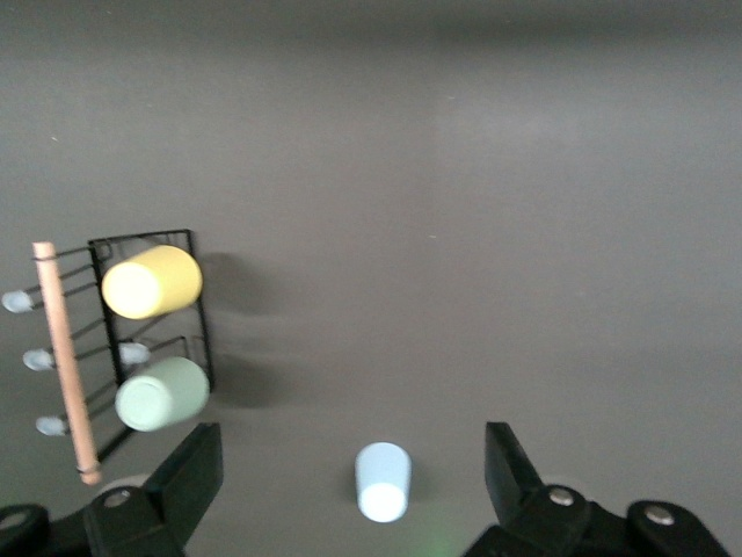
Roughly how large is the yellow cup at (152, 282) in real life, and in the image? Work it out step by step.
Physical span ≈ 11.1 cm
Endpoints: (104, 299), (199, 267)
Apparent span = sqrt((199 - 104)^2 + (299 - 267)^2) = 100 px
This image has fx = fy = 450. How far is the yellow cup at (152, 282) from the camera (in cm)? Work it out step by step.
Distance from the camera = focal length * physical span / apparent span = 450 * 11.1 / 100 = 50.0 cm
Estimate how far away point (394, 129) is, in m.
0.557
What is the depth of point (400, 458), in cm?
63.3
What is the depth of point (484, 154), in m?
0.563
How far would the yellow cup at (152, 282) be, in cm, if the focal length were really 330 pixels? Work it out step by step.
Distance from the camera = focal length * physical span / apparent span = 330 * 11.1 / 100 = 36.6 cm
